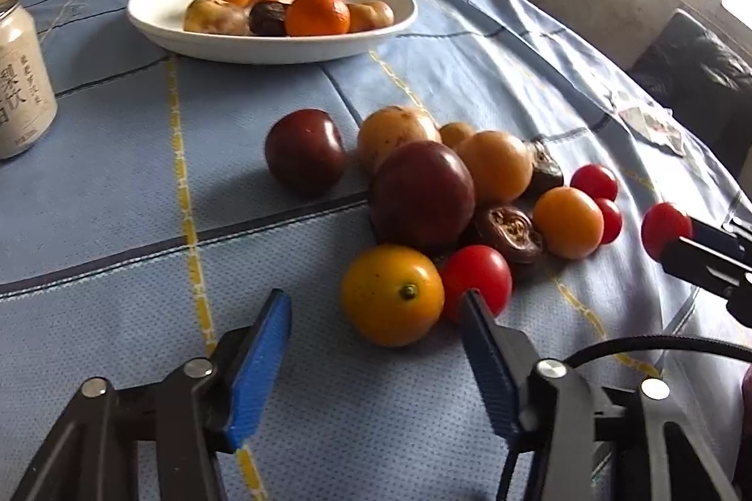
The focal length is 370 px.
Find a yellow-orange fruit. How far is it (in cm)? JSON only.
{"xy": [393, 294], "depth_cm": 11.5}
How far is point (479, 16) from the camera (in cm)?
39.8
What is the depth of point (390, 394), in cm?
12.1
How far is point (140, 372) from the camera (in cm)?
10.7
